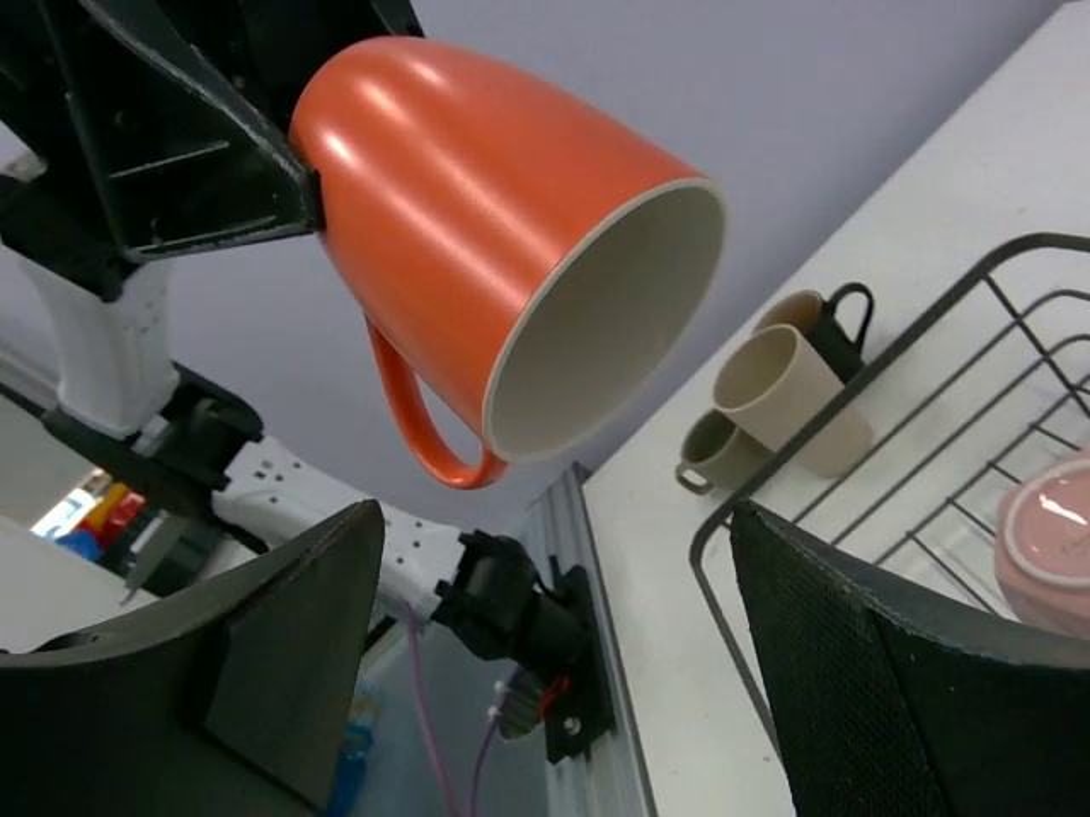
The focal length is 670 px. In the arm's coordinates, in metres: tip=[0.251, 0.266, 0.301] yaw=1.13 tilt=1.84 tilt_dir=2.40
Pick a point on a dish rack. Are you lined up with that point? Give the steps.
Dish rack: pixel (975, 399)
Where the gripper would land if it went straight down: (552, 499)
Offset right in the picture ≈ 0.109 m
Offset up in the picture ≈ 0.274 m
Picture right, in the arm's axes = (cos(yaw), sin(yaw)) = (cos(1.13), sin(1.13)) = (0.427, 0.904)
Picture up, in the arm's axes = (-sin(yaw), cos(yaw)) = (-0.904, 0.427)
Move = offset right × picture right + offset up × picture up = 0.109 × (0.427, 0.904) + 0.274 × (-0.904, 0.427) = (-0.201, 0.216) m
New position = tip + move = (0.251, 0.266) + (-0.201, 0.216) = (0.050, 0.482) m
Distance to move = √((-0.201)² + 0.216²) = 0.295 m
Lined up (within 0.02 m)? 0.295 ≥ 0.02, so no
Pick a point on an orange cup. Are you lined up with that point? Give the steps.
Orange cup: pixel (523, 251)
Where the gripper would land if it went straight down: (552, 499)
Offset right in the picture ≈ 0.036 m, after correcting for the viewing angle (in raw pixels, the point is left of the landing spot)
Offset up in the picture ≈ 0.004 m
Picture right, in the arm's axes = (cos(yaw), sin(yaw)) = (cos(1.13), sin(1.13)) = (0.427, 0.904)
Picture up, in the arm's axes = (-sin(yaw), cos(yaw)) = (-0.904, 0.427)
Move = offset right × picture right + offset up × picture up = 0.036 × (0.427, 0.904) + 0.004 × (-0.904, 0.427) = (0.012, 0.034) m
New position = tip + move = (0.251, 0.266) + (0.012, 0.034) = (0.263, 0.300) m
Distance to move = √(0.012² + 0.034²) = 0.036 m
Lined up (within 0.02 m)? 0.036 ≥ 0.02, so no
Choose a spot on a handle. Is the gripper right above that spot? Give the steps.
Handle: pixel (436, 458)
Where the gripper would land if it went straight down: (552, 499)
Offset right in the picture ≈ -0.036 m
Offset up in the picture ≈ 0.046 m
Picture right, in the arm's axes = (cos(yaw), sin(yaw)) = (cos(1.13), sin(1.13)) = (0.427, 0.904)
Picture up, in the arm's axes = (-sin(yaw), cos(yaw)) = (-0.904, 0.427)
Move = offset right × picture right + offset up × picture up = -0.036 × (0.427, 0.904) + 0.046 × (-0.904, 0.427) = (-0.057, -0.013) m
New position = tip + move = (0.251, 0.266) + (-0.057, -0.013) = (0.194, 0.253) m
Distance to move = √((-0.057)² + (-0.013)²) = 0.058 m
Lined up (within 0.02 m)? 0.058 ≥ 0.02, so no
